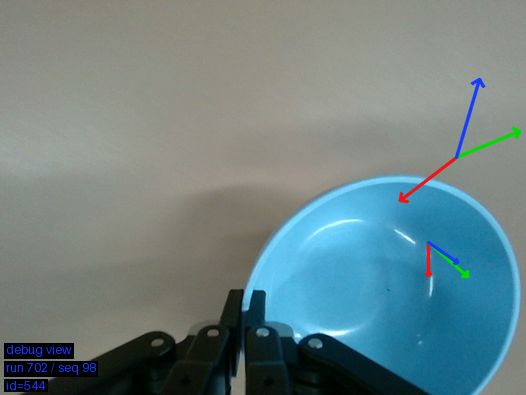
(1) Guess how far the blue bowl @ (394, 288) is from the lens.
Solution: 192 mm.
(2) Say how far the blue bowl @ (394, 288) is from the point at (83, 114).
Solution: 237 mm.
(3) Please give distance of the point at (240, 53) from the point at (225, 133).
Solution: 59 mm.
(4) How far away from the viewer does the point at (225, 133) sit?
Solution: 238 mm.
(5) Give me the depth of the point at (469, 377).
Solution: 162 mm.
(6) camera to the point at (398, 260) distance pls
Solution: 191 mm.
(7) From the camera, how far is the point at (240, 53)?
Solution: 230 mm.
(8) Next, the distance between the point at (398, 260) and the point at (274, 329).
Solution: 103 mm.
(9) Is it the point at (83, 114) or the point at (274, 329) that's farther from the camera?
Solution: The point at (83, 114).
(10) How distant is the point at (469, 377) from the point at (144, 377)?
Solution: 159 mm.
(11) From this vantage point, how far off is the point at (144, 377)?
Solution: 102 mm.
